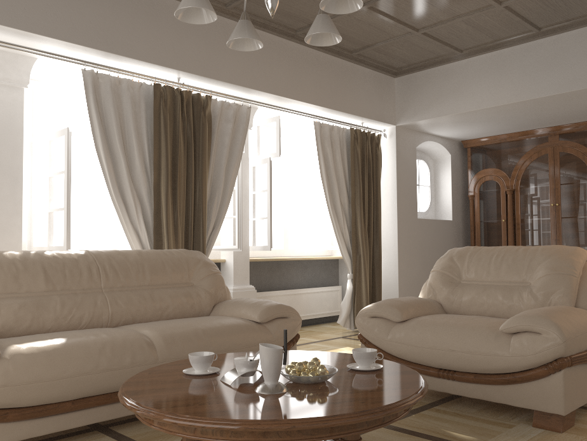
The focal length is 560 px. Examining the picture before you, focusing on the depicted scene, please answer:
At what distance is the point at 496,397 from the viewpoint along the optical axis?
9.54ft

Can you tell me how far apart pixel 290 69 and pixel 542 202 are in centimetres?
350

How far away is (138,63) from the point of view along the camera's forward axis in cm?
430

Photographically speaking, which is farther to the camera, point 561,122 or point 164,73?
point 561,122

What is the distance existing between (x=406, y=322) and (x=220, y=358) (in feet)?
4.18

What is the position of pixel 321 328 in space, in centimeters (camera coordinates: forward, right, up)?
(631, 31, -121)

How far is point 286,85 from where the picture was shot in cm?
527

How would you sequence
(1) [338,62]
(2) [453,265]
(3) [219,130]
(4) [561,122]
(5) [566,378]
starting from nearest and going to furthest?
1. (5) [566,378]
2. (2) [453,265]
3. (3) [219,130]
4. (1) [338,62]
5. (4) [561,122]

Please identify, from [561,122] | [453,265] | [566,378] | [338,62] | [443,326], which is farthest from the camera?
[561,122]

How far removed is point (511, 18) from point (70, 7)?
361cm

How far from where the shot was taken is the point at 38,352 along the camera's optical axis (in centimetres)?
250

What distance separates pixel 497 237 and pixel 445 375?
4.37 m

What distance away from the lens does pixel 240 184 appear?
529 centimetres

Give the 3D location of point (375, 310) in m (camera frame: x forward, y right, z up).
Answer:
(3.46, 0.51, -0.55)

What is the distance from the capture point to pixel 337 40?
252cm

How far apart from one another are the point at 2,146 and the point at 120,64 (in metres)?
1.03

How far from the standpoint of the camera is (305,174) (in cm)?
685

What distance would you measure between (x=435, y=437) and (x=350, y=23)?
3689mm

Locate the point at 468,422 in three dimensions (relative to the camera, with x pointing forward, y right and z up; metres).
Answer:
(2.84, 0.89, -1.03)

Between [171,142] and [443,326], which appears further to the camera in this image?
[171,142]

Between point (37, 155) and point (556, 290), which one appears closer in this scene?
point (556, 290)

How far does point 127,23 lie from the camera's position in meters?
4.16

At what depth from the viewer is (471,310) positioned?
355 cm
